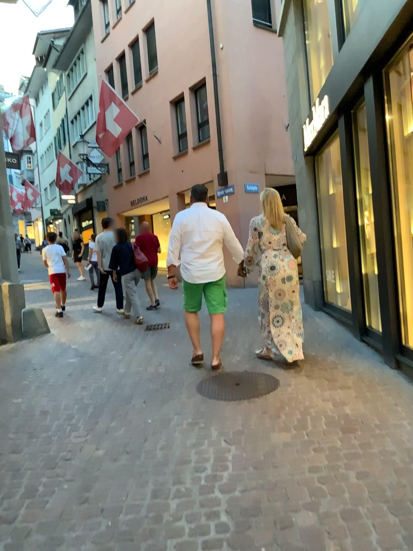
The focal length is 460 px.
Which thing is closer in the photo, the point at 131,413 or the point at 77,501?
the point at 77,501

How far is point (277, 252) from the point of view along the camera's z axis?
4.31 metres

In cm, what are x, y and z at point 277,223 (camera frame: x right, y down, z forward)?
(68, -43, 435)

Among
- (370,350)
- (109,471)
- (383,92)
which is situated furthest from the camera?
(370,350)

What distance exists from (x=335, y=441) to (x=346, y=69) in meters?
3.17

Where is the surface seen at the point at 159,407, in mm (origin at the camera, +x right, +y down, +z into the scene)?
(-362, 1072, 3586)

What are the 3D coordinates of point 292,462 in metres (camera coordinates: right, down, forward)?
(0.48, 1.06, 2.52)

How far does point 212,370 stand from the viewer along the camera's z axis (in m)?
4.41

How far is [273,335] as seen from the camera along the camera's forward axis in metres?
4.35

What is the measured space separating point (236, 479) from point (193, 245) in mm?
2301

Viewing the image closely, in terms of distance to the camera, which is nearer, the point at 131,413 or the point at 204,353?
the point at 131,413

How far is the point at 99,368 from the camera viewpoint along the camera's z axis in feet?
15.7

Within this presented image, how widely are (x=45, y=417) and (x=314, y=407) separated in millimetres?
2025

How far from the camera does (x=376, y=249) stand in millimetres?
3955

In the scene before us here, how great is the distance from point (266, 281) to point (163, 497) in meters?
2.39

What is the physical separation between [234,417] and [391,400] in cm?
112

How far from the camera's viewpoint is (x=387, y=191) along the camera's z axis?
12.7 feet

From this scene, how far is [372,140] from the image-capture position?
13.0ft

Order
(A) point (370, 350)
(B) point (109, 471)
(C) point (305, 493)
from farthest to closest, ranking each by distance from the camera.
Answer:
(A) point (370, 350) → (B) point (109, 471) → (C) point (305, 493)

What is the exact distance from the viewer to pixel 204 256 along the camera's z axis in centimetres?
428

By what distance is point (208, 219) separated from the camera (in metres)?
4.30

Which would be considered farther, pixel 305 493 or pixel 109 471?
pixel 109 471

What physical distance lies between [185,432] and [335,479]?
1.10 meters
